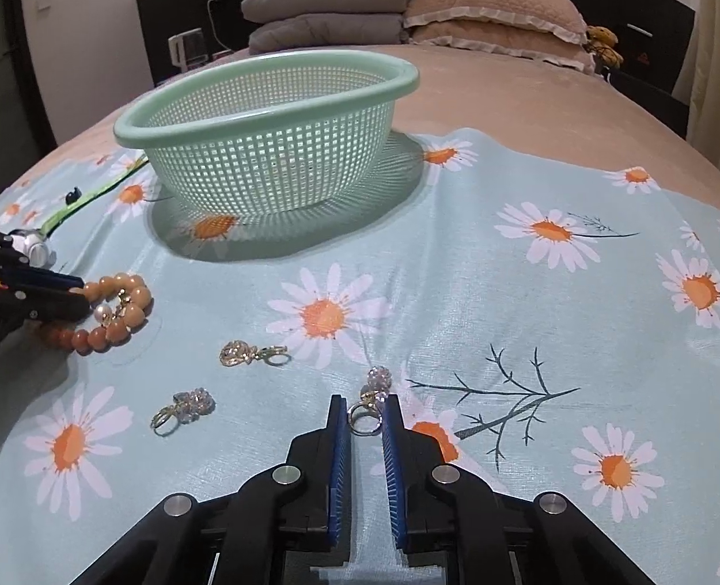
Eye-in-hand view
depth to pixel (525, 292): 151 mm
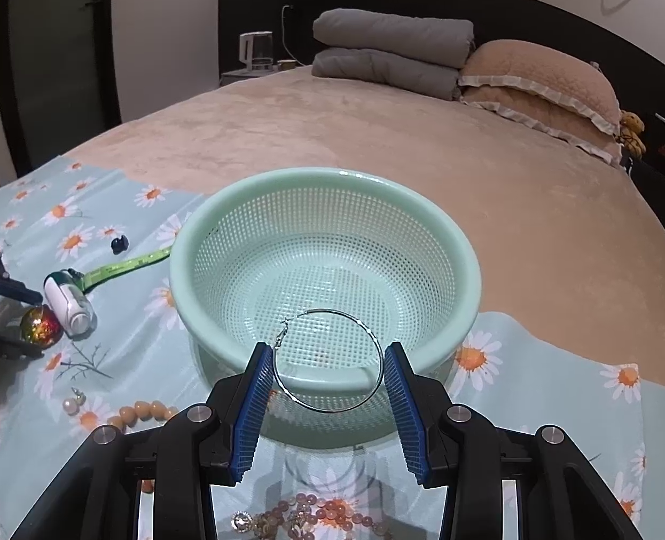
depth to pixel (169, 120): 671 mm
